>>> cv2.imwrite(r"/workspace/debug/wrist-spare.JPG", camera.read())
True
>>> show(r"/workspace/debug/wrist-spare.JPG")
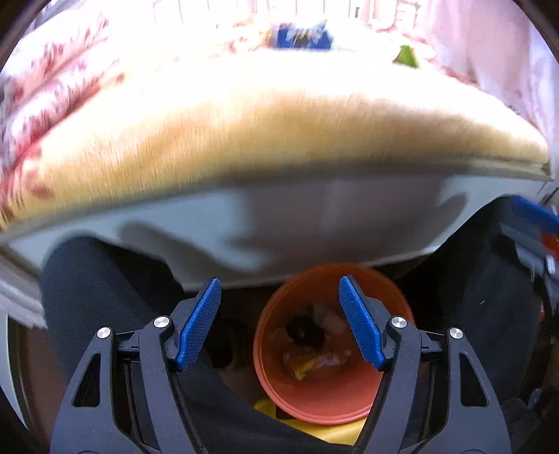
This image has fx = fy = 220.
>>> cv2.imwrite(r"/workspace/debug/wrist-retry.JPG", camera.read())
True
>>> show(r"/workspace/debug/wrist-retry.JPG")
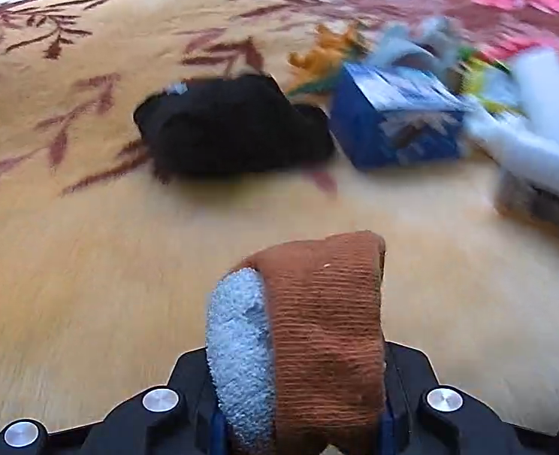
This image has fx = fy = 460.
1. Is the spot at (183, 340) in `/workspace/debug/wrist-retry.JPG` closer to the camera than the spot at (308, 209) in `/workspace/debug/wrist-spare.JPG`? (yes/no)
yes
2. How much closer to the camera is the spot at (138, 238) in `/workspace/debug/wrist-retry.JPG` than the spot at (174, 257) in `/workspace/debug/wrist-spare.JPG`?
10.8cm
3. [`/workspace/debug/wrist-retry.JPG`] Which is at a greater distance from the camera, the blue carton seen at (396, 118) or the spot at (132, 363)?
the blue carton seen at (396, 118)
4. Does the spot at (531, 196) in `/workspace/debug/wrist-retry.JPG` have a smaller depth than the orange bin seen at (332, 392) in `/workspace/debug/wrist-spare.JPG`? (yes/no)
yes
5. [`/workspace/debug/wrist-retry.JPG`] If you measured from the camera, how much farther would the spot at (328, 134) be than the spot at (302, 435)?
roughly 19.2cm
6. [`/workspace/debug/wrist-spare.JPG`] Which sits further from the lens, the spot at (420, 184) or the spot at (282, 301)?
the spot at (282, 301)
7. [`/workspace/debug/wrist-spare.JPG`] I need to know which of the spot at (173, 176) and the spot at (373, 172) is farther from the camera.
the spot at (373, 172)
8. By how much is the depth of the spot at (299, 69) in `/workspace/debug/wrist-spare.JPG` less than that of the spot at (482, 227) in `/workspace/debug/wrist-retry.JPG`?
7.7cm
